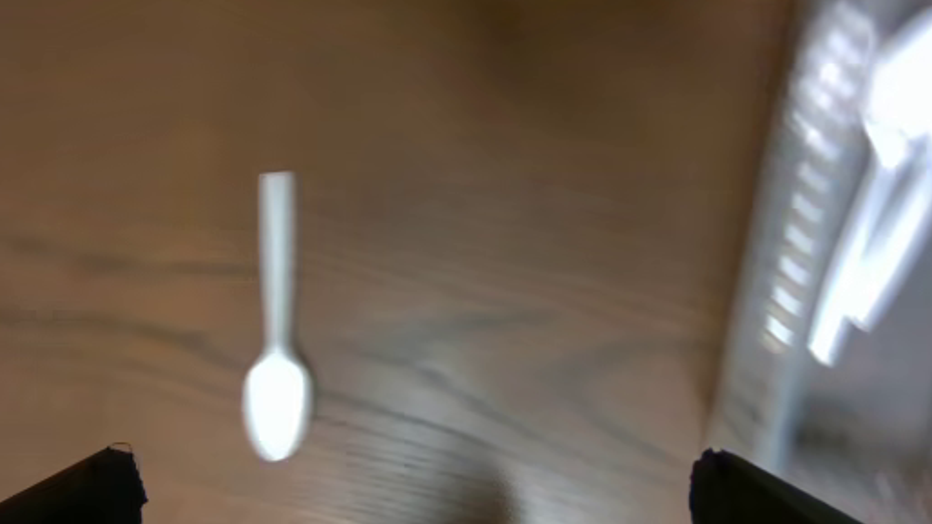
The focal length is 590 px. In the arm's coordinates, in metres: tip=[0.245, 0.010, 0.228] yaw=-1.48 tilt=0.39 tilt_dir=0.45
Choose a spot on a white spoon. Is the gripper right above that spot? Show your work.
White spoon: at (278, 388)
Spot straight below the gripper: (471, 297)
Gap right in the image ≈ -0.116 m
Gap up in the image ≈ -0.060 m
Image right, in the arm's axes = (cos(yaw), sin(yaw)) = (cos(-1.48), sin(-1.48)) = (0.091, -0.996)
Image up, in the arm's axes = (-sin(yaw), cos(yaw)) = (0.996, 0.091)
Move = gap right · image right + gap up · image up = -0.116 · (0.091, -0.996) + (-0.060) · (0.996, 0.091) = (-0.070, 0.110) m
Target = tip + move = (0.245, 0.010) + (-0.070, 0.110) = (0.175, 0.120) m
Length of the move = √((-0.070)² + 0.110²) = 0.130 m
Lined up (within 0.02 m)? 0.130 ≥ 0.02, so no
